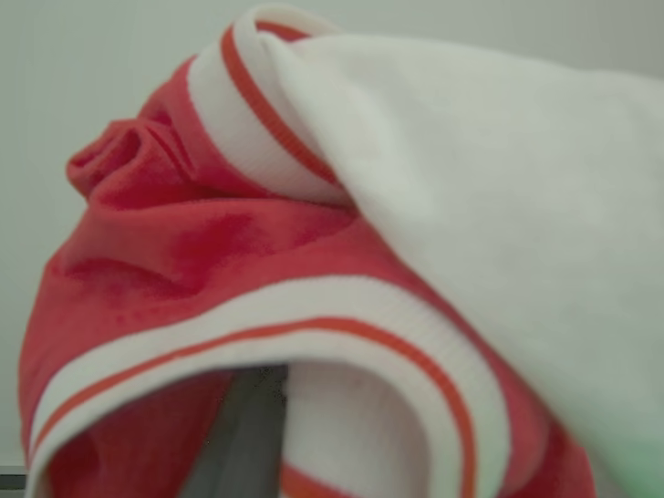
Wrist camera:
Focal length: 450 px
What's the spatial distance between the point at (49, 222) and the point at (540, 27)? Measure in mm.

722 mm

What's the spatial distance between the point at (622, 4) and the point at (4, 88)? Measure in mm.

798 mm

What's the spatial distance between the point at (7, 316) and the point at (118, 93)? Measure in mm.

444 mm

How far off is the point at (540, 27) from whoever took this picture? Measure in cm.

51.6 cm

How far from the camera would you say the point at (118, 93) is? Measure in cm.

59.3 cm

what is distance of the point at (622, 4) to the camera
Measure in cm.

49.9 cm

